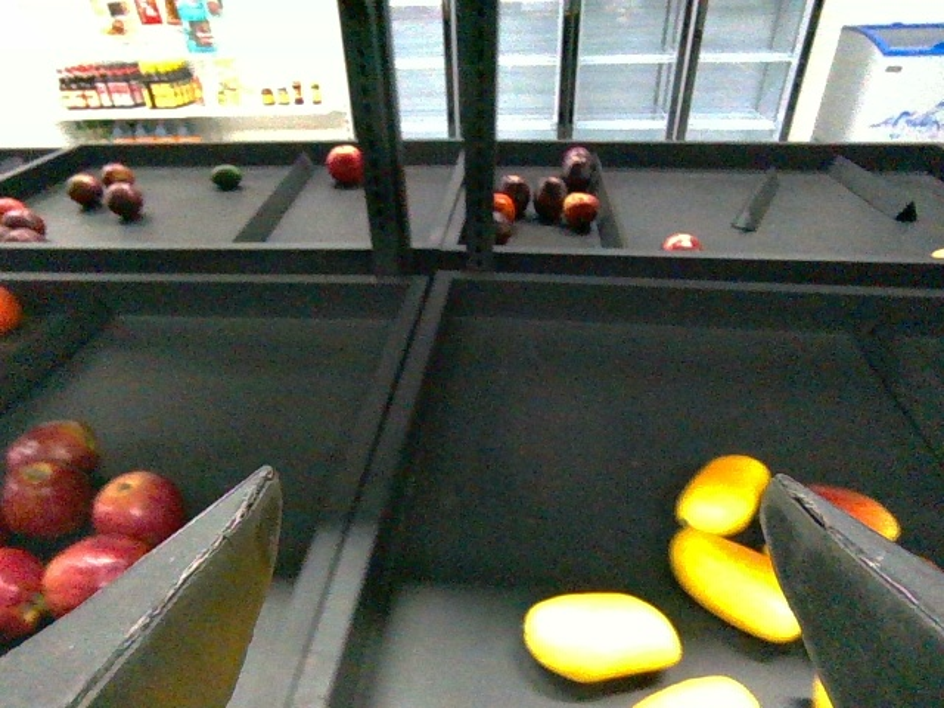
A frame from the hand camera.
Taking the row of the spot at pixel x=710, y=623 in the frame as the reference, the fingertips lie above it.
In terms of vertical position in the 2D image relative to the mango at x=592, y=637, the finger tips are further up.
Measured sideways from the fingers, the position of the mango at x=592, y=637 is 8 cm right.
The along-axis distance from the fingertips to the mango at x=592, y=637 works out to 20 cm.
